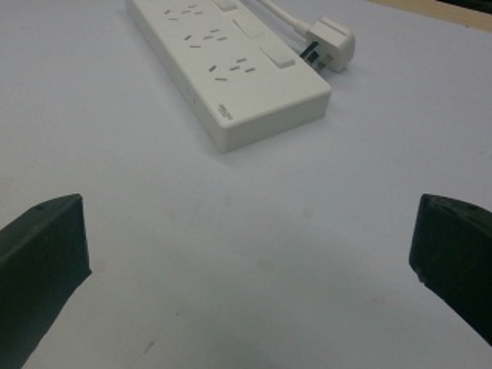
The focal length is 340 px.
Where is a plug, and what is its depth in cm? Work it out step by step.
Pixel: (328, 53)
Opposite edges: (308, 44), (354, 44)
Apparent span = 354 − 308 = 46 px
Real span ≈ 3.4 cm
Depth = focal length × real span ÷ apparent span = 340 × 3.4 ÷ 46 = 25.1 cm
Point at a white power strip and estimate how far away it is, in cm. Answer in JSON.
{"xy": [254, 93], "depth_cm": 22.3}
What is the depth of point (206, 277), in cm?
17.5
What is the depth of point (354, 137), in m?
0.23
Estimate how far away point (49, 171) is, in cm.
21.4
